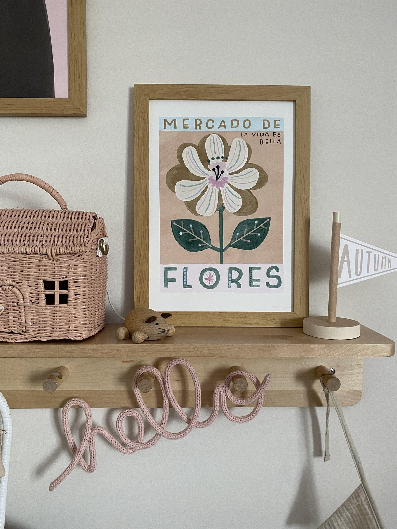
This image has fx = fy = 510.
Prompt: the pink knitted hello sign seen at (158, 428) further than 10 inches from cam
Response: Yes.

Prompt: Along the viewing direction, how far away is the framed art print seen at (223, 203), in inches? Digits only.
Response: 28.9

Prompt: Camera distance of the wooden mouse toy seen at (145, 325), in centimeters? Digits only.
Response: 65.7

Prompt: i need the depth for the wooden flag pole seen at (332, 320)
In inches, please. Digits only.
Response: 26.8

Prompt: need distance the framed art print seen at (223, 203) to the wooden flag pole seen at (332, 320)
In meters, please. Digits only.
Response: 0.224

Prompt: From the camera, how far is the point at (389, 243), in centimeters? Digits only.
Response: 75.1

